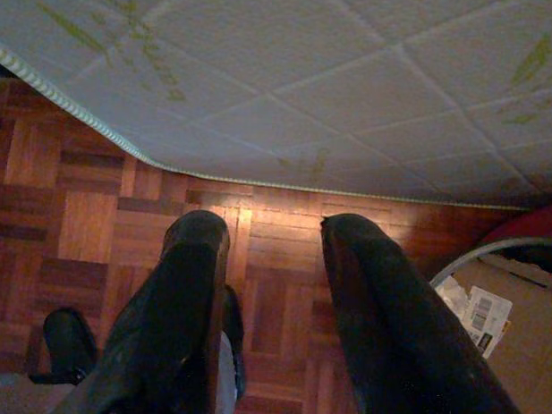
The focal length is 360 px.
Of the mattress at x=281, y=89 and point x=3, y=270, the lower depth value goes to the mattress at x=281, y=89.
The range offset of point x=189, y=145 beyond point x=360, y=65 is 225 mm.
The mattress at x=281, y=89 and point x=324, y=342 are 515 mm apart.
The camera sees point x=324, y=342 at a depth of 648 mm.
